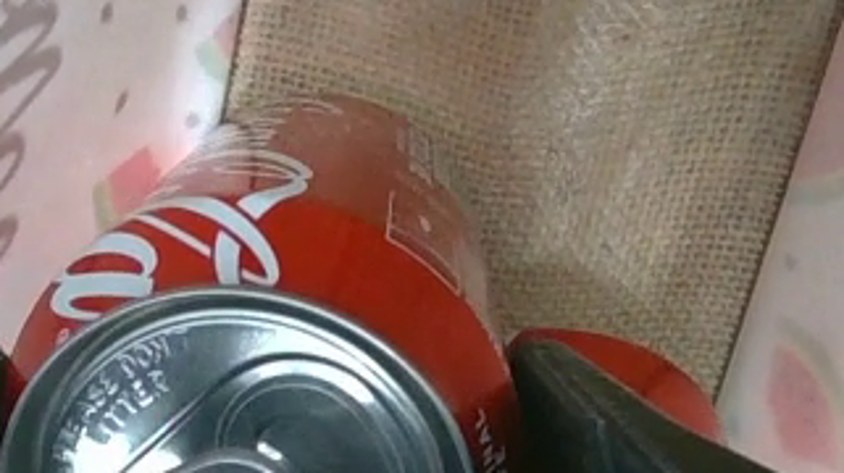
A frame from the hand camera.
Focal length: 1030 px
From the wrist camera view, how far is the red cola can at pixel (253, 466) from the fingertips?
~4.3 centimeters
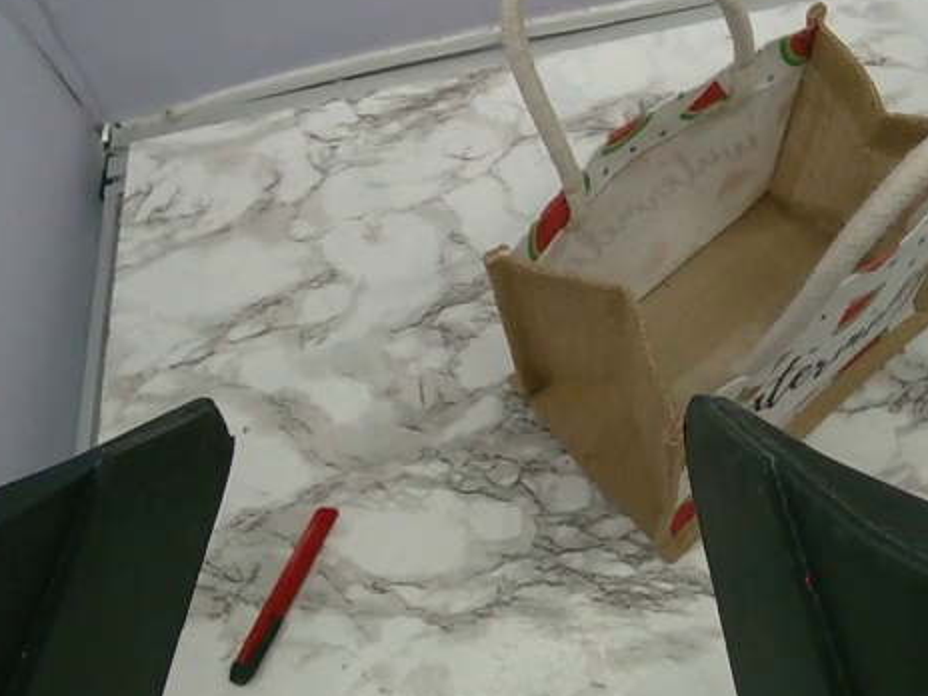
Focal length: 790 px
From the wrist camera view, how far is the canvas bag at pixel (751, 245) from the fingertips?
~39.5 centimeters
